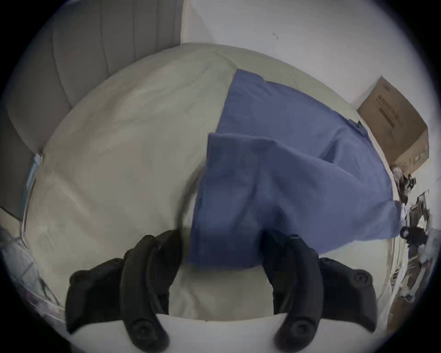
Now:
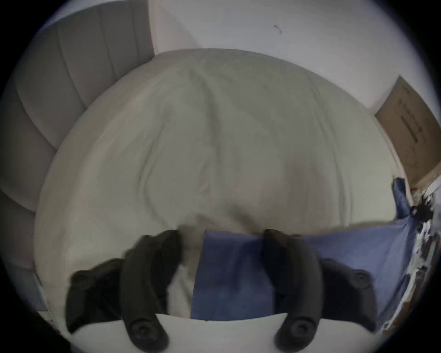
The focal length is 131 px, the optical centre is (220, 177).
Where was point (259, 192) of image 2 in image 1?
[259, 80]
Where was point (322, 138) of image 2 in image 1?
[292, 82]
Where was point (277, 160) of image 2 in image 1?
[266, 77]
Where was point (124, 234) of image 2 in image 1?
[199, 77]
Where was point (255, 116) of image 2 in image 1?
[257, 67]
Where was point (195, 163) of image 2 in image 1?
[233, 70]
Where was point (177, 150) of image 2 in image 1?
[224, 66]
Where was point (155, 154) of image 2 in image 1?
[213, 65]
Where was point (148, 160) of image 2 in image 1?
[210, 66]
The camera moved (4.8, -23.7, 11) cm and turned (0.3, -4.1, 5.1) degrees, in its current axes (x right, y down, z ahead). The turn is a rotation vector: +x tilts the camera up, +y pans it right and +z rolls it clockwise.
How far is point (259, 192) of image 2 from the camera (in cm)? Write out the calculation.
In image 1: (259, 80)
Lens distortion: too large to triangulate
Depth by eye: about 11.6 cm
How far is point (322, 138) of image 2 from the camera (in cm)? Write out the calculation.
In image 1: (292, 82)
Lens distortion: too large to triangulate
Depth by eye: about 15.7 cm
